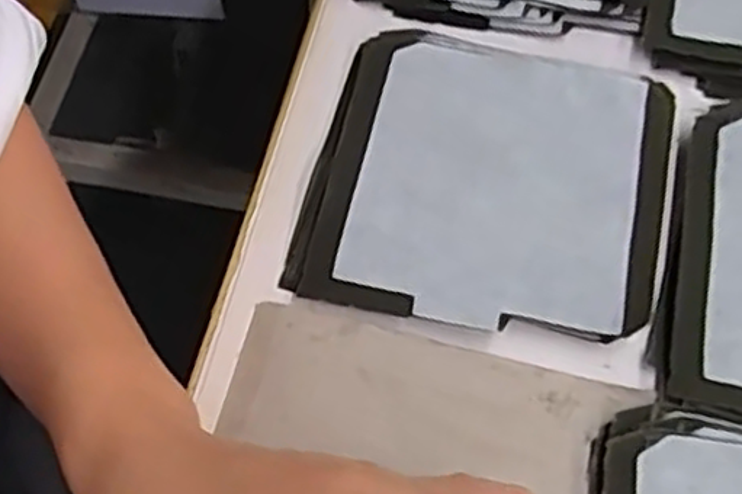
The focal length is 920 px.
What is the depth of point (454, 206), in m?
0.364
